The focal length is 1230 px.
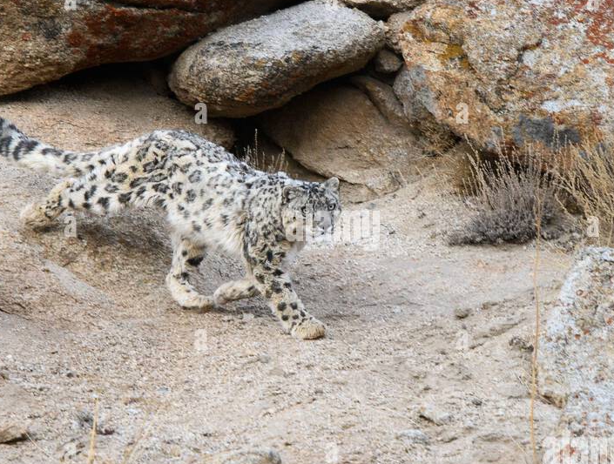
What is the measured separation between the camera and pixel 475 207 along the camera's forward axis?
1057 cm

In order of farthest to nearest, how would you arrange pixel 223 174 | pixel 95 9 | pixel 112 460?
pixel 95 9 → pixel 223 174 → pixel 112 460

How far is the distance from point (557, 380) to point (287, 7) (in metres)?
6.07

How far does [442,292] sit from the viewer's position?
31.1ft

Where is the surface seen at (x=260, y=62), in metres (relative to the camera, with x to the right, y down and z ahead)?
(-0.42, -1.55, 11.26)

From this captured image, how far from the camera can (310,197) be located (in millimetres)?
8817

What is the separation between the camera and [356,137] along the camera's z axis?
39.4 feet

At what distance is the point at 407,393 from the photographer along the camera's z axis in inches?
307

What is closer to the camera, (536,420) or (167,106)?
(536,420)

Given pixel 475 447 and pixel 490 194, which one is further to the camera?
pixel 490 194

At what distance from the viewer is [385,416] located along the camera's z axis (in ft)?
24.3

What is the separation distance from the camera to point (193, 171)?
930 centimetres

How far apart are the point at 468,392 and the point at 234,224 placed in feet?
7.74

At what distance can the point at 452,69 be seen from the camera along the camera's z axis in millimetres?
10781

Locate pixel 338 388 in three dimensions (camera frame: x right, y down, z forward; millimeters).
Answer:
(200, 1002, 7827)

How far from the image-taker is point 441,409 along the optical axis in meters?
7.45

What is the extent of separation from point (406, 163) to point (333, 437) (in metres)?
5.12

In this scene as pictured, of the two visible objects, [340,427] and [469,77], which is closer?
[340,427]

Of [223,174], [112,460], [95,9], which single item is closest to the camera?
[112,460]

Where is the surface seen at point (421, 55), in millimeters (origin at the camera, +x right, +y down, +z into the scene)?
(1017, -1574, 10986)

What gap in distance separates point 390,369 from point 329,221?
125 centimetres

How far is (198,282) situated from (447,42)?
319 centimetres

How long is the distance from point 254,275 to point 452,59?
9.97ft
